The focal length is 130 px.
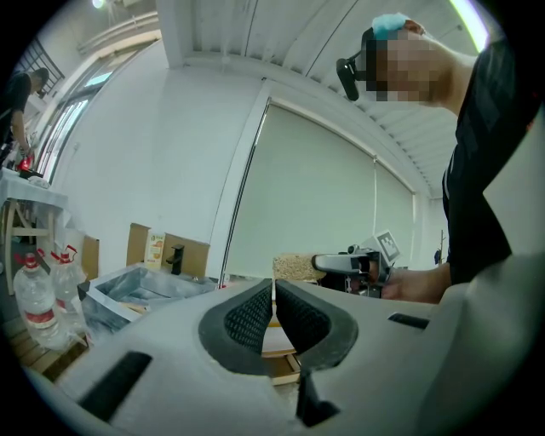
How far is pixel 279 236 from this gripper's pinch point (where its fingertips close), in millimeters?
1047

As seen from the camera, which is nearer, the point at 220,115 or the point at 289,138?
the point at 220,115

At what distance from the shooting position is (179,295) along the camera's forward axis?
547 mm

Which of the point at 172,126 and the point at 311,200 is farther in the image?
the point at 311,200

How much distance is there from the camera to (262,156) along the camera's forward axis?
1.183m

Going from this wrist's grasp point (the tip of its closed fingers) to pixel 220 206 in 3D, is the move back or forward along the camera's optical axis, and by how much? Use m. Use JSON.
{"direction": "forward", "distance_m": 0.705}

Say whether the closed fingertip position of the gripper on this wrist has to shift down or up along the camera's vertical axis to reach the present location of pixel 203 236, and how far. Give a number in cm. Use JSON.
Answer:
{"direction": "down", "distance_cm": 7.5}

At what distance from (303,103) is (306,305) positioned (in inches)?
77.75

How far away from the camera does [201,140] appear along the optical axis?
32.87 inches

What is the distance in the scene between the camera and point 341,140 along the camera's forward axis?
1.585 meters

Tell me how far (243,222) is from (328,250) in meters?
0.926

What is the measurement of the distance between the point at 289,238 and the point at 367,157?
6.337 ft

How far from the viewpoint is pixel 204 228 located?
0.785 meters

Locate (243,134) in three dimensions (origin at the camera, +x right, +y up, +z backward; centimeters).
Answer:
(-23.8, 65.5, -91.4)

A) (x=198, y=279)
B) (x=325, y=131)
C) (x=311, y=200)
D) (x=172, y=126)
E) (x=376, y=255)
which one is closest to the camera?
(x=376, y=255)

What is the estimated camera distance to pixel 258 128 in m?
1.198

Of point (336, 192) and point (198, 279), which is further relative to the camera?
point (336, 192)

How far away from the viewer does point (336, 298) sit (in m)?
0.069

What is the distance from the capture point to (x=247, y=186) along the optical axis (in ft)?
3.628

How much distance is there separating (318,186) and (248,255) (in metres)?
1.010

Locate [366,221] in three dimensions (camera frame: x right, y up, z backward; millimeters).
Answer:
(1290, -71, -1543)

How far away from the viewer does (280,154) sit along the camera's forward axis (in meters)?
1.244

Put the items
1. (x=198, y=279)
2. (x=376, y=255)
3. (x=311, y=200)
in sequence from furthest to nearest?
1. (x=311, y=200)
2. (x=198, y=279)
3. (x=376, y=255)

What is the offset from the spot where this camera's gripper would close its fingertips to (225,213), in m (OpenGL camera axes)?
(-0.321, 0.076, -0.706)

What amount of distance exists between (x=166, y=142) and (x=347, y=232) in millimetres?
1992

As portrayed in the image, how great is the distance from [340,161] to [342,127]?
1.861ft

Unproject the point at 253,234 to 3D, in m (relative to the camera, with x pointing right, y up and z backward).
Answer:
(-0.166, -0.153, -1.078)
